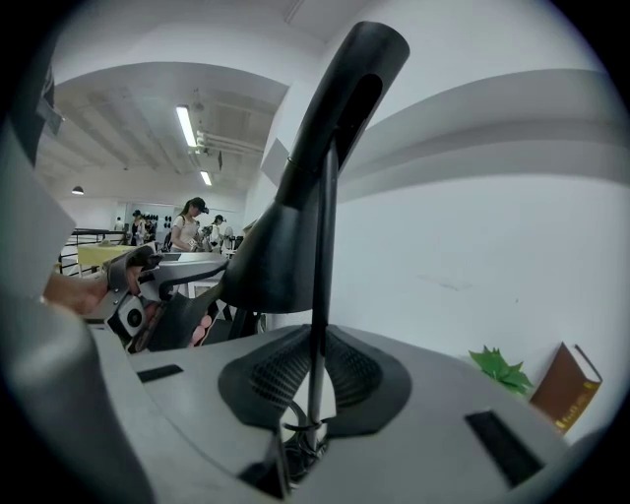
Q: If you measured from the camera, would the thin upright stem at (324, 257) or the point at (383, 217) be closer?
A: thin upright stem at (324, 257)
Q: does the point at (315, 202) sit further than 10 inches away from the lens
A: No
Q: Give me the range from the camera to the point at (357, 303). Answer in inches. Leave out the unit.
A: 22.0
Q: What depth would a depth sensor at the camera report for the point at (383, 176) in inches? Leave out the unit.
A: 19.4
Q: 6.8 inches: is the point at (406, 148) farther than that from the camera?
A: Yes
